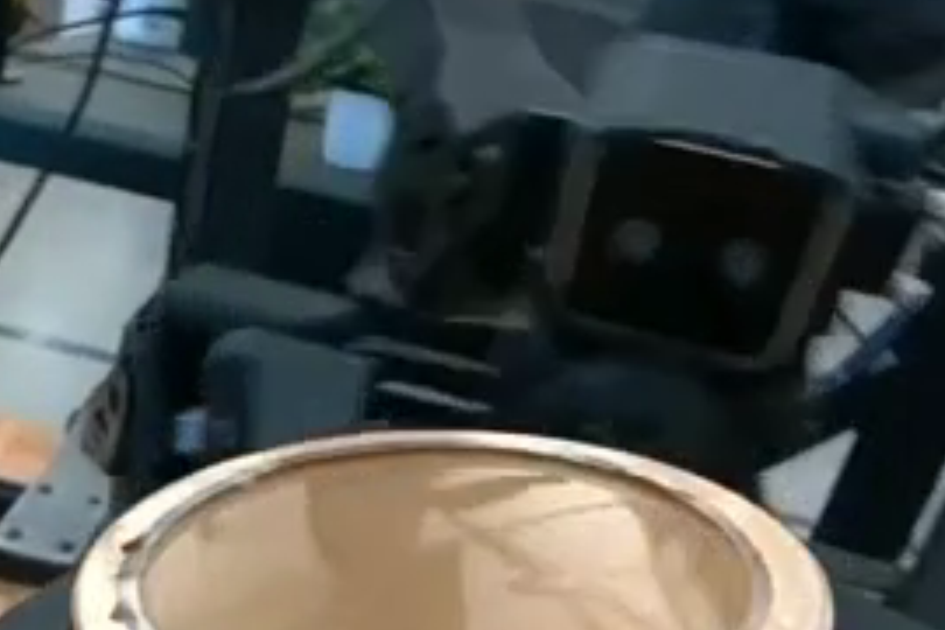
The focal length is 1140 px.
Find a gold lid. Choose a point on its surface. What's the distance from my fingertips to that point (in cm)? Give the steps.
Where the fingertips would meet: at (419, 614), depth: about 11.0 cm
Gold lid: at (400, 603), depth: about 8.9 cm
Ahead = object depth - fingertip depth = 8.9 - 11.0 = -2.1 cm
Right of the fingertips: about -0.3 cm
Down from the fingertips: about -0.4 cm
Straight-line distance = sqrt(ahead^2 + right^2 + down^2) = sqrt((-2.1)^2 + (-0.3)^2 + (-0.4)^2) = 2.2 cm
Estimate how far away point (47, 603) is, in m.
0.096
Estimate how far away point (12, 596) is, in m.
0.622
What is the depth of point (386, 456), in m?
0.113
